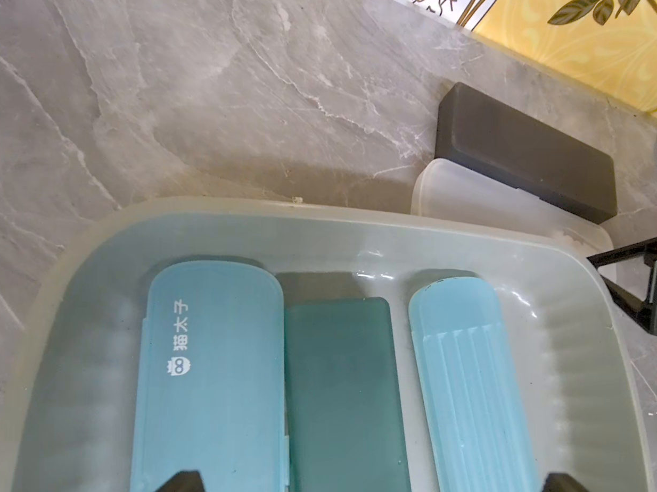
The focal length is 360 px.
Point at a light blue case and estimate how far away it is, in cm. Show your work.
Pixel: (489, 481)
Edges: (434, 458), (530, 441)
Size in the image = √((530 - 434)² + (458 - 441)²) = 97 px
Physical size ≈ 7.0 cm
Distance = focal length × physical size / size in the image = 360 × 7.0 / 97 = 26.0 cm
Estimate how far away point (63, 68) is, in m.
0.224
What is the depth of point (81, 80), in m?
0.226
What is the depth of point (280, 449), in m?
0.200
